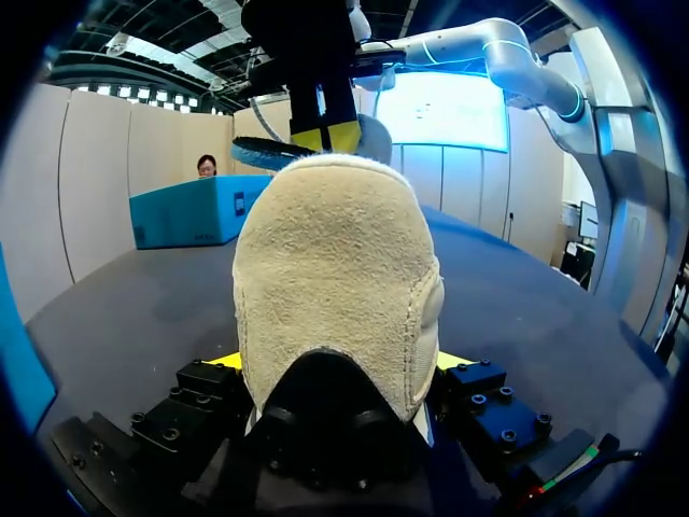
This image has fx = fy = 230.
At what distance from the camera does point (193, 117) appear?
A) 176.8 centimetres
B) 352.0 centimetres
A)

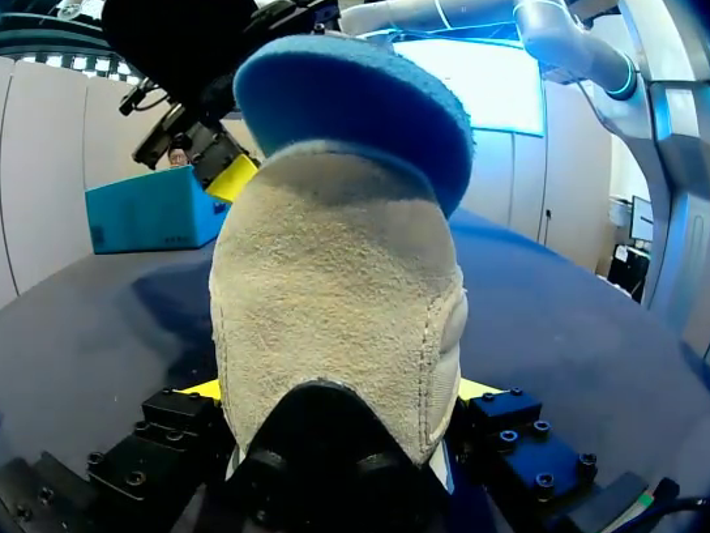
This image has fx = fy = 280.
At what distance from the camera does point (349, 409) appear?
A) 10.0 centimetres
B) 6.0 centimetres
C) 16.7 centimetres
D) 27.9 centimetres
B)

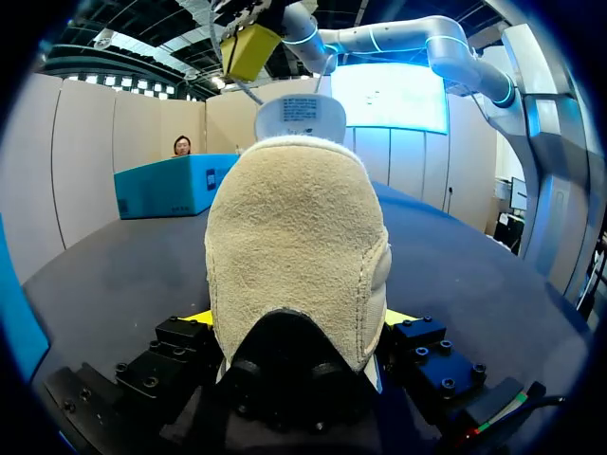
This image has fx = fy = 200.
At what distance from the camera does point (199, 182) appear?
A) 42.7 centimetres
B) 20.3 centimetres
A)

